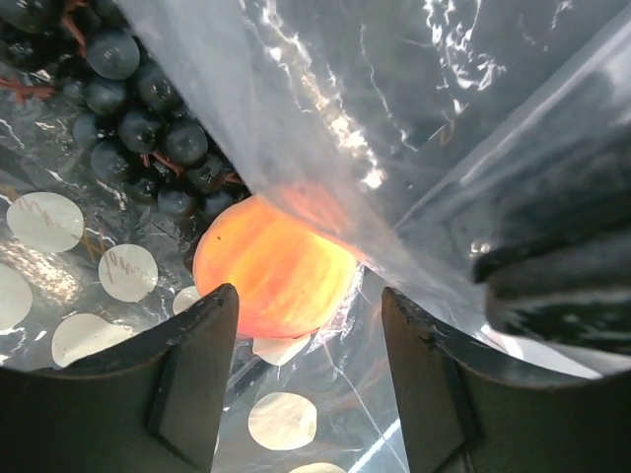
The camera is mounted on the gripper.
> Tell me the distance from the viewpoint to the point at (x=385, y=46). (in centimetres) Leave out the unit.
23.5
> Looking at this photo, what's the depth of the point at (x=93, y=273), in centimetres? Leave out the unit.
19.6
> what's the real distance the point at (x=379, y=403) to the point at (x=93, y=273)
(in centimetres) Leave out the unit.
22.1
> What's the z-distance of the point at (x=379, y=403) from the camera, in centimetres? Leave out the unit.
29.7
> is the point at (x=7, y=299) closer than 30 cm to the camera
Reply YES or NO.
YES
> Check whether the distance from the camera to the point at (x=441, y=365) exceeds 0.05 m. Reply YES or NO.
YES
